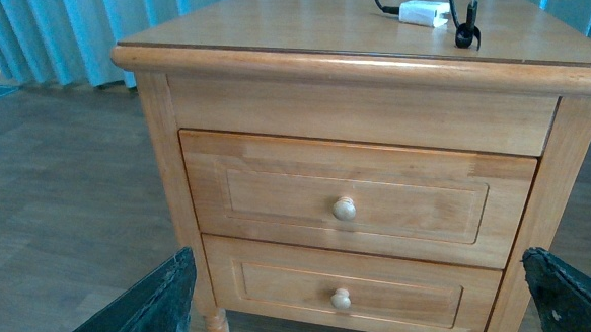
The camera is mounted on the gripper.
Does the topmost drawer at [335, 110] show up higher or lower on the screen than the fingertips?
Higher.
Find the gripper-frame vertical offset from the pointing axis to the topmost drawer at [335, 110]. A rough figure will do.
Down by 3in.
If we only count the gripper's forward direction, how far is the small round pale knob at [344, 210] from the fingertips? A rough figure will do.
Approx. 11in.
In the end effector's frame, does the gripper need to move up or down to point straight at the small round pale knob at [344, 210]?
Down.
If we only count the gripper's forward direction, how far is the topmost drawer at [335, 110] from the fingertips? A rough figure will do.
Approx. 12in.
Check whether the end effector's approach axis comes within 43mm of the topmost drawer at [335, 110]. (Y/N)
N.
